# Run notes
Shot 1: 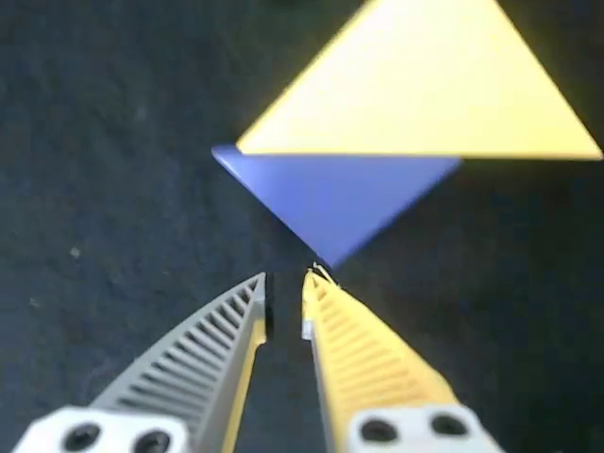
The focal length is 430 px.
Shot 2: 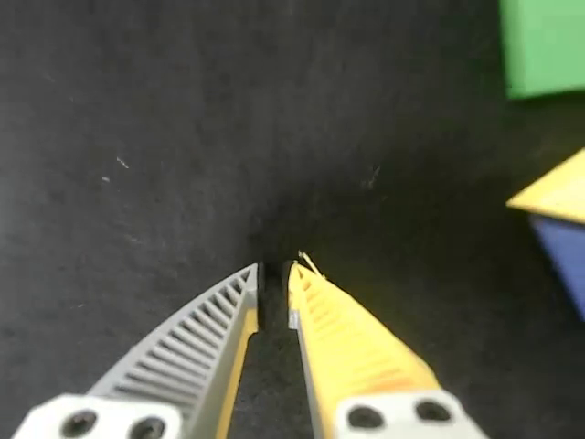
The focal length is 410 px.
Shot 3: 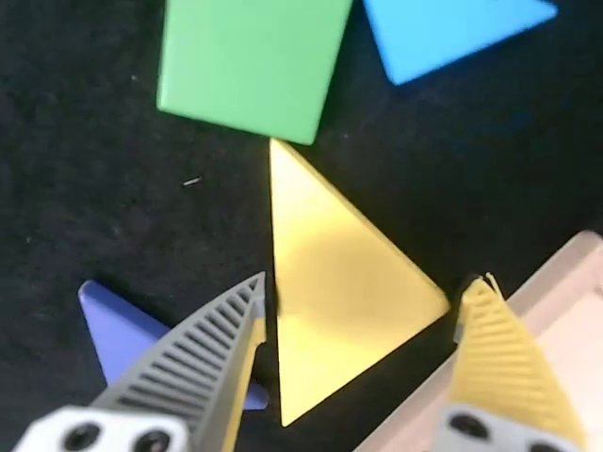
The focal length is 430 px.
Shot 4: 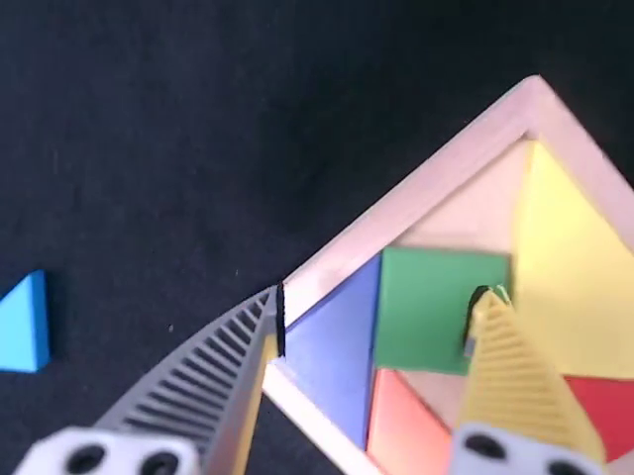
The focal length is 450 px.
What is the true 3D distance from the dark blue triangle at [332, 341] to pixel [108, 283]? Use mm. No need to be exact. Approx. 76 mm.
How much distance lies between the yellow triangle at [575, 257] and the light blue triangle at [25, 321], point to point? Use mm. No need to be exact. Approx. 169 mm.
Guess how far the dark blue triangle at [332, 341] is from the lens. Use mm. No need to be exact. Approx. 139 mm.
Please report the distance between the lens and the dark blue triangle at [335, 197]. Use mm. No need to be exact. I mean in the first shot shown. Approx. 129 mm.
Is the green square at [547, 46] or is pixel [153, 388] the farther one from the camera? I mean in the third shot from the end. The green square at [547, 46].
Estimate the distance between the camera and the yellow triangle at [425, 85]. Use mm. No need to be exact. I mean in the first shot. Approx. 116 mm.
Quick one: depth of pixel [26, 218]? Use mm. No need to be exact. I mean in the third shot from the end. Approx. 139 mm.
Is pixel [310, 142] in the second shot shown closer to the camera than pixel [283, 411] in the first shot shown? Yes.
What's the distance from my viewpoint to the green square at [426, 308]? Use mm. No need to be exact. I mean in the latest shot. Approx. 133 mm.
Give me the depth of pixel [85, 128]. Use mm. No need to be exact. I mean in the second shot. Approx. 128 mm.
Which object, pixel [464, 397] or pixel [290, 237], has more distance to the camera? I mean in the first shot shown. Pixel [464, 397].
